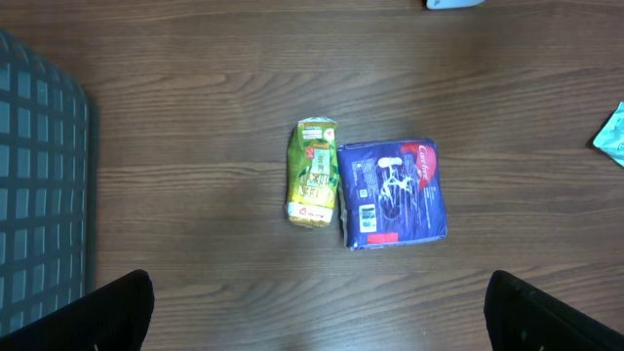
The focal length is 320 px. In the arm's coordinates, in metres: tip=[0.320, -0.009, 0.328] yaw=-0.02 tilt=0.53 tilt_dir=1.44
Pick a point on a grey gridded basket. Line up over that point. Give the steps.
Grey gridded basket: pixel (46, 111)
Spot straight below the gripper: (296, 220)
Error right in the image ≈ -0.259 m
Error up in the image ≈ 0.115 m
Image right, in the arm's axes = (cos(yaw), sin(yaw)) = (cos(-0.02), sin(-0.02)) = (1.000, -0.020)
Image up, in the arm's axes = (-sin(yaw), cos(yaw)) = (0.020, 1.000)
Move = error right × image right + error up × image up = -0.259 × (1.000, -0.020) + 0.115 × (0.020, 1.000) = (-0.257, 0.120) m
Target = tip + move = (0.320, -0.009) + (-0.257, 0.120) = (0.063, 0.111) m
Length of the move = √((-0.257)² + 0.120²) = 0.284 m
Lined up already (within 0.02 m)? 0.284 ≥ 0.02, so no
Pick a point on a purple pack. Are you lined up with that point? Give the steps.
Purple pack: pixel (393, 215)
Spot straight below the gripper: (296, 220)
Error right in the image ≈ 0.115 m
Error up in the image ≈ 0.008 m
Image right, in the arm's axes = (cos(yaw), sin(yaw)) = (cos(-0.02), sin(-0.02)) = (1.000, -0.020)
Image up, in the arm's axes = (-sin(yaw), cos(yaw)) = (0.020, 1.000)
Move = error right × image right + error up × image up = 0.115 × (1.000, -0.020) + 0.008 × (0.020, 1.000) = (0.115, 0.006) m
Target = tip + move = (0.320, -0.009) + (0.115, 0.006) = (0.435, -0.003) m
Length of the move = √(0.115² + 0.006²) = 0.115 m
Lined up (within 0.02 m)? 0.115 ≥ 0.02, so no
